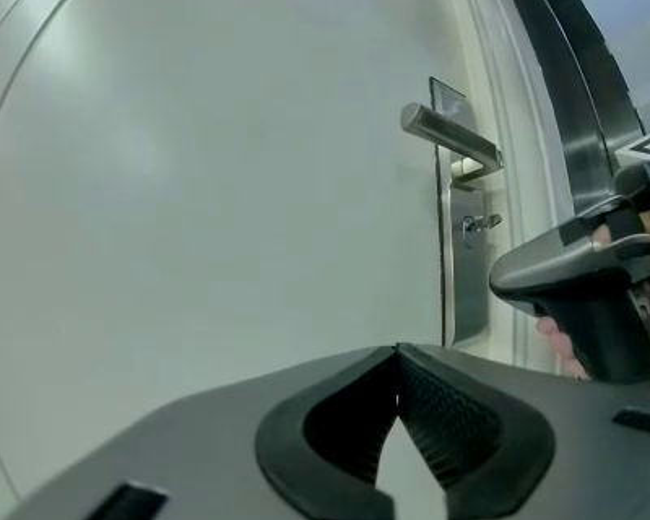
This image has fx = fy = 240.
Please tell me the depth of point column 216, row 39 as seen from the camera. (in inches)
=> 6.6 inches
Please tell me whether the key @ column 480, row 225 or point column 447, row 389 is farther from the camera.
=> the key @ column 480, row 225
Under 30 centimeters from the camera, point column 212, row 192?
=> yes
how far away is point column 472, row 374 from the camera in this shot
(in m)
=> 0.071 meters
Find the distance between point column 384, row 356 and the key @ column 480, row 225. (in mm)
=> 228 millimeters
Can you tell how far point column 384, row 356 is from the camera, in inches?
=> 3.8 inches
